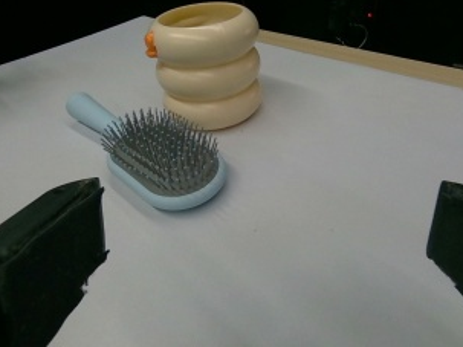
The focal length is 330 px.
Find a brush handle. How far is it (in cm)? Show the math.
Pixel: (87, 110)
Edges: (81, 123), (97, 103)
Apparent size = √((97 - 81)² + (123 - 103)²) = 26 px
True size ≈ 2.7 cm
Distance from the camera = focal length · true size / apparent size = 330 · 2.7 / 26 = 34.3 cm
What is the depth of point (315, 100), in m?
0.36
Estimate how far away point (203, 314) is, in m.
0.18
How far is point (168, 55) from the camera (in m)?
0.28
